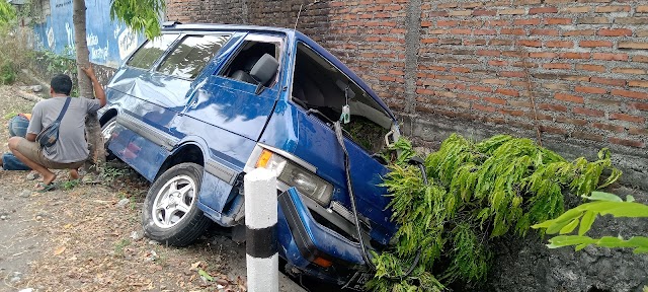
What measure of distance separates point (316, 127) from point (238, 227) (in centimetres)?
94

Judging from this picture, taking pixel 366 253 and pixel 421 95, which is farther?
pixel 421 95

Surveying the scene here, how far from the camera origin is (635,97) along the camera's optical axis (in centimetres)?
352

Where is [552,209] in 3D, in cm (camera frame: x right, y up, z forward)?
(171, -47, 340)

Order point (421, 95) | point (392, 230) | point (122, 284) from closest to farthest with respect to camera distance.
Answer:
point (122, 284), point (392, 230), point (421, 95)

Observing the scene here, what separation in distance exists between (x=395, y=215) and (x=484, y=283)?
1316mm

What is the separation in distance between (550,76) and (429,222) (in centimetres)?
178

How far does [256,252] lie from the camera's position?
102 inches

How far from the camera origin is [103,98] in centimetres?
499

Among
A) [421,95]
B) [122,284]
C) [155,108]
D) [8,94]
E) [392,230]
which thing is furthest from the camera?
[8,94]

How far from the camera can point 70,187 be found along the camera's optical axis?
15.7ft

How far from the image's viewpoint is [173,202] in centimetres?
376

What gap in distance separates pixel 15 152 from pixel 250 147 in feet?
10.7

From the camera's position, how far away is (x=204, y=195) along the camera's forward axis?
3.36 metres

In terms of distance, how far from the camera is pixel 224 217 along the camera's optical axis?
10.5 feet

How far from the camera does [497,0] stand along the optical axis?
14.3 ft

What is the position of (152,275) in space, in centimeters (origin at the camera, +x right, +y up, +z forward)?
(-121, -91, 320)

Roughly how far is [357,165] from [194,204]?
4.29 feet

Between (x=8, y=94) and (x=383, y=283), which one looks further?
(x=8, y=94)

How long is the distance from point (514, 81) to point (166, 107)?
3.32m

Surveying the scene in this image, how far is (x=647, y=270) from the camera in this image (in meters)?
3.34

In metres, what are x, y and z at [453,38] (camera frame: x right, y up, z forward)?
(1.36, 1.14, 4.79)

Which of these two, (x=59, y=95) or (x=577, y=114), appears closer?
(x=577, y=114)
